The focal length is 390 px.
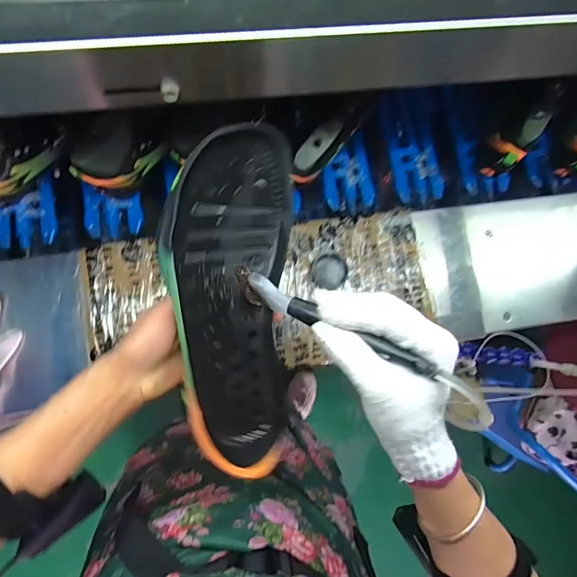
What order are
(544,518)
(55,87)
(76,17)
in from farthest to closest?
(544,518) → (55,87) → (76,17)

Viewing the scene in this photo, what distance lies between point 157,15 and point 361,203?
0.512 metres

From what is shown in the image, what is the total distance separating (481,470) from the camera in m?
1.376

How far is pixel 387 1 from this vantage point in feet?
1.006

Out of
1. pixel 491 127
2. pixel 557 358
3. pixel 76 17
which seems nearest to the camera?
pixel 76 17

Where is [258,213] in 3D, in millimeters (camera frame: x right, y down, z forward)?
(-25, -64, 330)

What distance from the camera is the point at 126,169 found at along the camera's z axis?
596 mm

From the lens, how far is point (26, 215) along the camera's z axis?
634 mm

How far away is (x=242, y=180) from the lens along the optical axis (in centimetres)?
31.8

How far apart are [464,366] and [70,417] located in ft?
2.088

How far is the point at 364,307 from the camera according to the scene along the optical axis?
0.929 ft

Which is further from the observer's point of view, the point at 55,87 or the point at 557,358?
the point at 557,358

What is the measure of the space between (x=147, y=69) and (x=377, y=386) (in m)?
0.631

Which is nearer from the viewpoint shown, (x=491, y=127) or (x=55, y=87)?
(x=55, y=87)

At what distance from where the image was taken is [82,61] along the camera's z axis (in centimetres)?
61.8

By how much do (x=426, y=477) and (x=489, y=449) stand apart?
4.228 ft

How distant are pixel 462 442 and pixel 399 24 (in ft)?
4.719

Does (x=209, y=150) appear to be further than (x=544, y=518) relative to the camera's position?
No

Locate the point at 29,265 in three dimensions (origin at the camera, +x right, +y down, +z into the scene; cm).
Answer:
(-40.6, -3.6, 61.0)

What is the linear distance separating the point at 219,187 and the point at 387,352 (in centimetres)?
18.1

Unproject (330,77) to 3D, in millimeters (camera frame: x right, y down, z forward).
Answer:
(71, -361, 666)

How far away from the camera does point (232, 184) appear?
31.4 centimetres

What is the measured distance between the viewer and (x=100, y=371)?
0.322 metres
